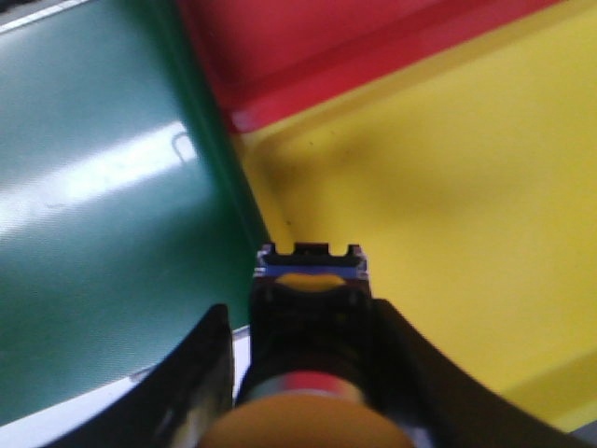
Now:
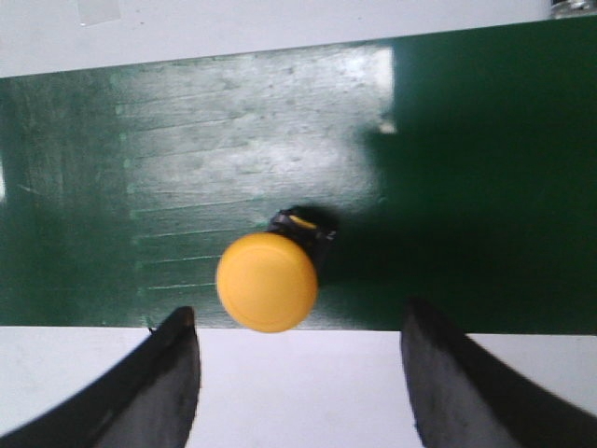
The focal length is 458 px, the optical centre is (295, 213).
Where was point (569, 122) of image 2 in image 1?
out of view
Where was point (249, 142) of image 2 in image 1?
out of view
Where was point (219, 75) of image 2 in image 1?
out of view
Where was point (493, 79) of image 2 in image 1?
out of view
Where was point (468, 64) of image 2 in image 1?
out of view
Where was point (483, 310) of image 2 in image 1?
out of view
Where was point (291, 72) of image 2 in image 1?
out of view
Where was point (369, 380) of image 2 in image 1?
out of view
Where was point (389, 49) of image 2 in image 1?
out of view
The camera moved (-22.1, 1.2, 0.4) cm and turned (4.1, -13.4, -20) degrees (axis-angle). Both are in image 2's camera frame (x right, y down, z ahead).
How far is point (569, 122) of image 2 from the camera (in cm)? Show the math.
Match in image 1: out of view, so can't triangulate
Depth by eye ≈ 20.8 cm
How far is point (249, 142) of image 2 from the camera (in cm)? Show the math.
Match in image 1: out of view, so can't triangulate
Depth by eye ≈ 23.6 cm
